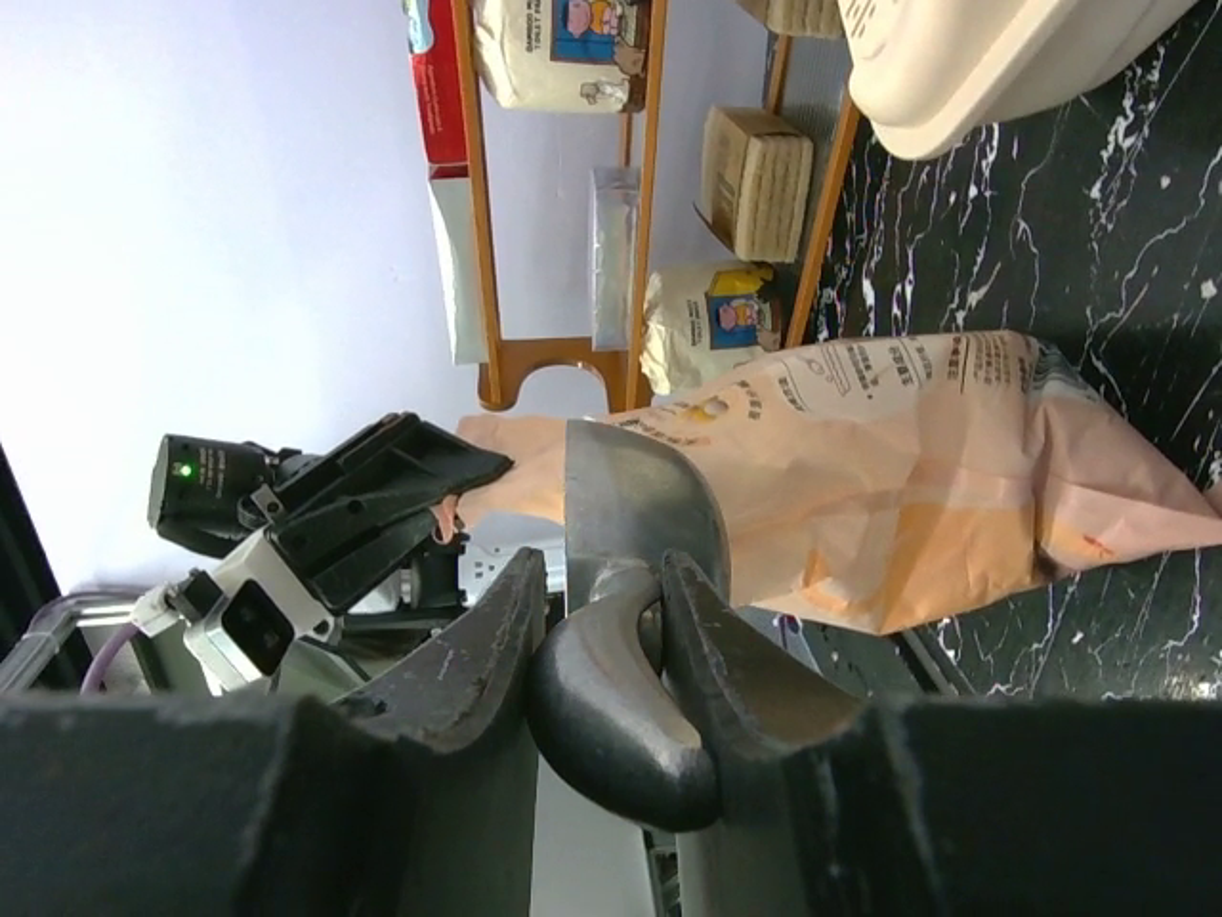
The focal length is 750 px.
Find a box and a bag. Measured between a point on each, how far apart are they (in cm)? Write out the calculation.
Box: pixel (757, 167), depth ≈ 59.7 cm
Bag: pixel (902, 482), depth ≈ 30.2 cm
Offset across the image ≈ 24.6 cm
Depth offset = 59.7 − 30.2 = 29.5 cm
Total distance = √(offset across the image² + depth offset²) = √(24.6² + 29.5²) = 38.4 cm
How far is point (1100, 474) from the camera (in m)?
0.29
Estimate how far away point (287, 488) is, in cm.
39.3
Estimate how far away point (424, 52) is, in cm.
54.6
